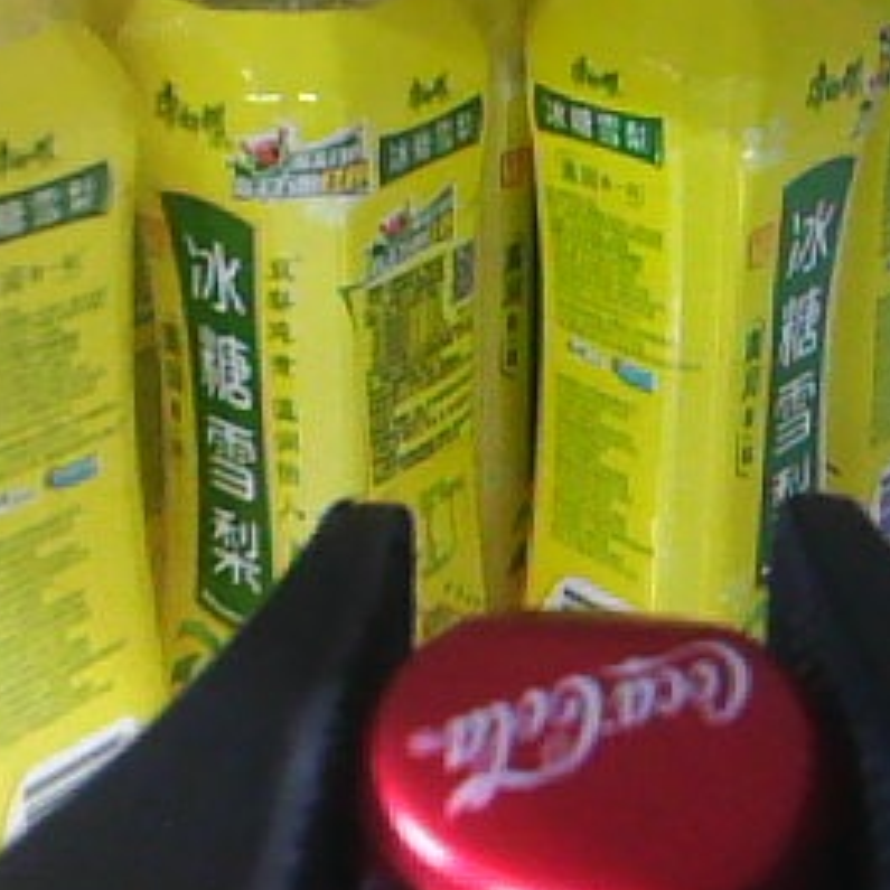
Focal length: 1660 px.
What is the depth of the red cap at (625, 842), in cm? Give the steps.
Real size ≈ 2.4 cm
Endpoints: (370, 833), (820, 850)
Apparent size = √((820 − 370)² + (850 − 833)²) = 450 px
Depth = focal length × real size ÷ apparent size = 1660 × 2.4 ÷ 450 = 8.9 cm
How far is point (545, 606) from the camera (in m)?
0.377
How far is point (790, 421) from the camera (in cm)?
35.0
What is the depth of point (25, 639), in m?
0.290
